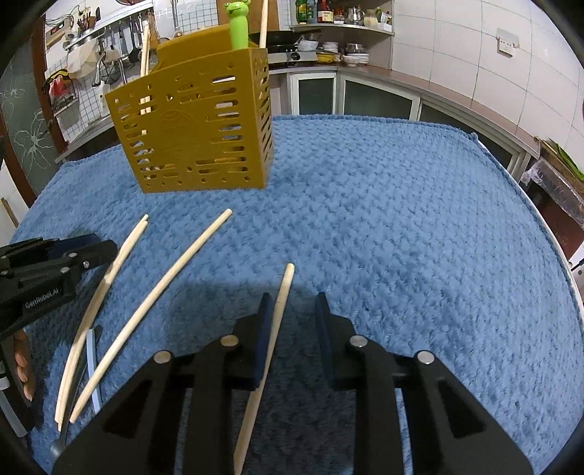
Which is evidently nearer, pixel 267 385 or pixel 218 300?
pixel 267 385

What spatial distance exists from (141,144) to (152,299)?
0.151m

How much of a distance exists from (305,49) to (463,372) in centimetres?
167.8

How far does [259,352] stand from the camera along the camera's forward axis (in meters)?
0.074

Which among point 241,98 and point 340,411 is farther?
point 241,98

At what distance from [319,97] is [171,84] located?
1.207 m

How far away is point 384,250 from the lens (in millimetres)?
157

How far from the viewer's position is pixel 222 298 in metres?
0.136

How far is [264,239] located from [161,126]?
14.0cm

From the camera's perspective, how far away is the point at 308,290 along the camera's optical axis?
0.139 m

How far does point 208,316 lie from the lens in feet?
0.417

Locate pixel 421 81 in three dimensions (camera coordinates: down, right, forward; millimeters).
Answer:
(-877, 712, 860)

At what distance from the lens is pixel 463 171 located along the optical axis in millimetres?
237

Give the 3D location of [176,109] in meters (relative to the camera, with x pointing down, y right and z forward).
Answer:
(-0.109, -0.097, 0.146)

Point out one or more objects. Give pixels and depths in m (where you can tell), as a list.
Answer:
- blue cloth [401,219]: 0.177 m
- single chopstick [283,292]: 0.137 m
- green frog-topped utensil [237,25]
- thin pale strip [93,365]
- yellow slotted utensil holder [198,138]: 0.169 m

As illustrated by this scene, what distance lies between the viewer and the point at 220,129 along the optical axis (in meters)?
0.165

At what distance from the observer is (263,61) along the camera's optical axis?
0.490ft

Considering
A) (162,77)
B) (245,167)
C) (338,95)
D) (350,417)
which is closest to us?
(350,417)
